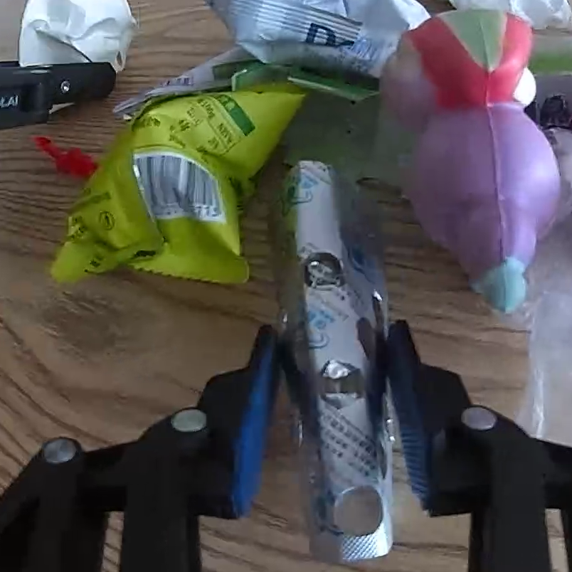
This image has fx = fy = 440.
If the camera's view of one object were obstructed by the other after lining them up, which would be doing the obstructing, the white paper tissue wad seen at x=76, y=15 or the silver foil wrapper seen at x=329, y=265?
the silver foil wrapper
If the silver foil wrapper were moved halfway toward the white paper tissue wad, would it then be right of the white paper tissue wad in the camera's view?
yes
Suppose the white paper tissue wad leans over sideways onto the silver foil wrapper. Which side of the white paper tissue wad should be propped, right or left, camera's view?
right
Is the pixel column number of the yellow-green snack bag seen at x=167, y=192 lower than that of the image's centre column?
yes
